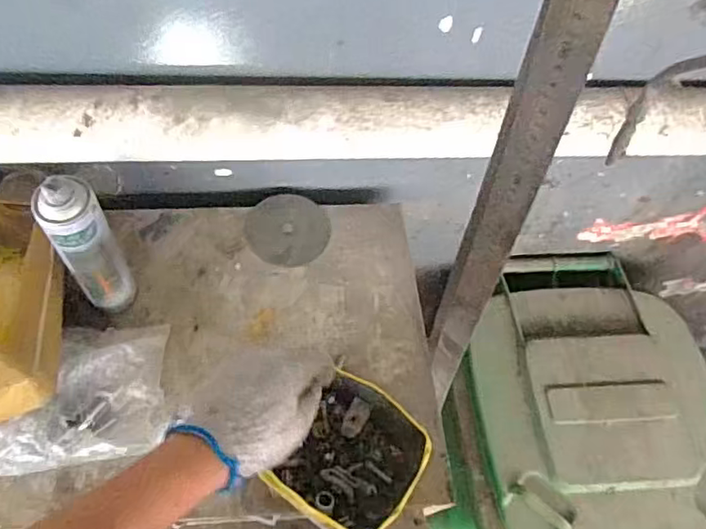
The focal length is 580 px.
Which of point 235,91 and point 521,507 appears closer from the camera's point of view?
point 235,91

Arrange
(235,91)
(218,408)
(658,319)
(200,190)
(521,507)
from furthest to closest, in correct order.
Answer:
1. (658,319)
2. (521,507)
3. (200,190)
4. (235,91)
5. (218,408)

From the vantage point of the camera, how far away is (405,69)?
1.974 ft

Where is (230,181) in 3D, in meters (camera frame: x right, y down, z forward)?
(-0.160, -0.108, 0.735)

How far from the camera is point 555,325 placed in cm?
96.2

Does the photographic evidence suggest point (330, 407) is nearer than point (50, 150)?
No

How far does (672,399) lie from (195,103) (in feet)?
2.61

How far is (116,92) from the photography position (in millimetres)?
519

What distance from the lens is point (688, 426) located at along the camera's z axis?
913 mm

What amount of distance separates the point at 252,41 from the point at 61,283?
1.046 feet

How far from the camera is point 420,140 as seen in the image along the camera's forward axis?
0.59 metres

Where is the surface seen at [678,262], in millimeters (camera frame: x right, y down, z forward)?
(603, -8, 1174)

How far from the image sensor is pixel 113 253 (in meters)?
0.57

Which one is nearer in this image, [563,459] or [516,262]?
[563,459]

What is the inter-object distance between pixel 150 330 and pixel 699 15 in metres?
0.64

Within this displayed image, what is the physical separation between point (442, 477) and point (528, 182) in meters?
0.38

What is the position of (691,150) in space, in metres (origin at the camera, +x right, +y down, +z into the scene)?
(0.362, -0.127, 0.671)

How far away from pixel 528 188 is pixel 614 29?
0.36m

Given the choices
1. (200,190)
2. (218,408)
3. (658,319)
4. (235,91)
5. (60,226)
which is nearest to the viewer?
(218,408)

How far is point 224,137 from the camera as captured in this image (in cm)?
54.4

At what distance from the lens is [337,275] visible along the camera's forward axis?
27.92 inches

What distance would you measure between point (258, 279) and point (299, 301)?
5.6cm

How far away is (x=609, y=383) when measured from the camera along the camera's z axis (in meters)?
0.91
